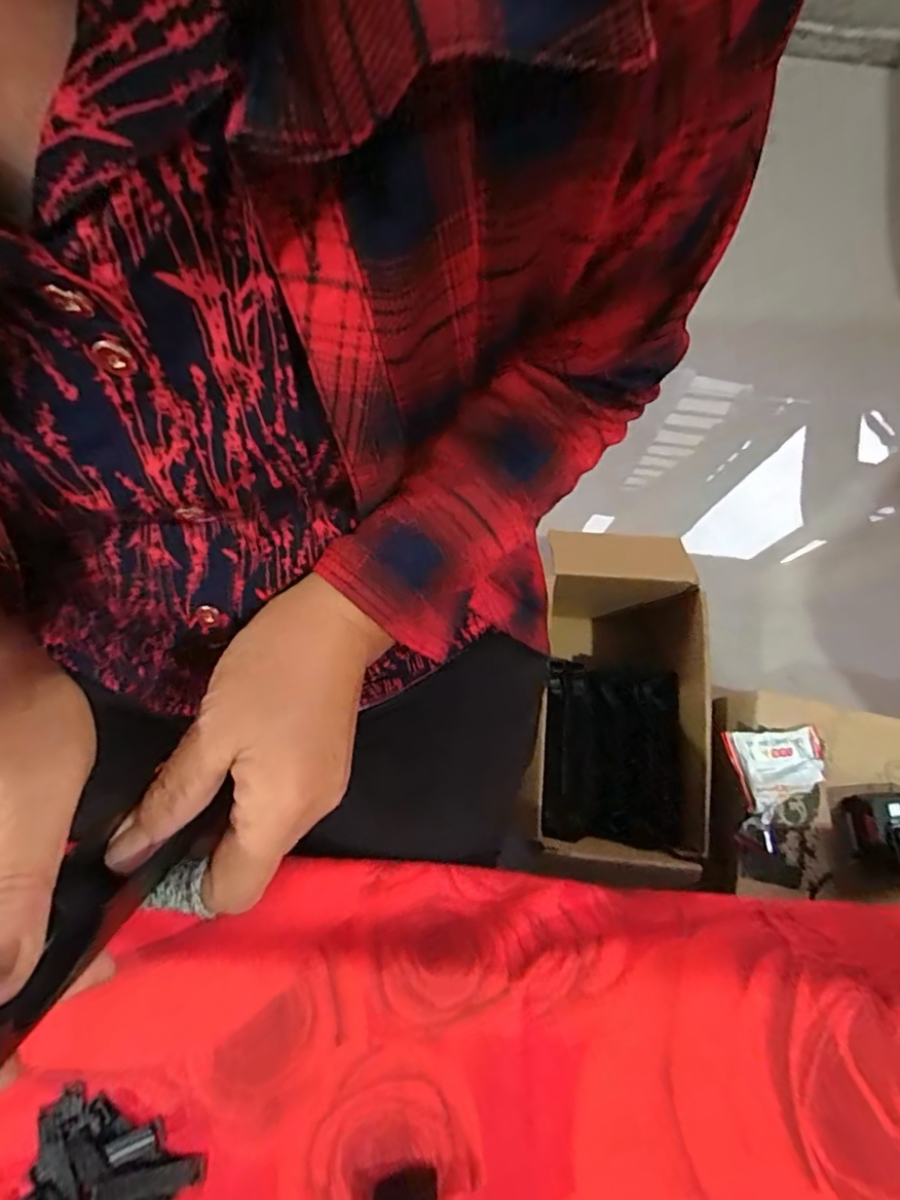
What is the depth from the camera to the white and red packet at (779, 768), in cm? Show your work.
Edges: (727, 756), (824, 756)
Physical size across the view ≈ 10.3 cm
Size in pixels = 824 − 727 = 97 px
Focal length ≈ 610 px
Distance = focal length × physical size / size in pixels = 610 × 10.3 / 97 = 64.8 cm
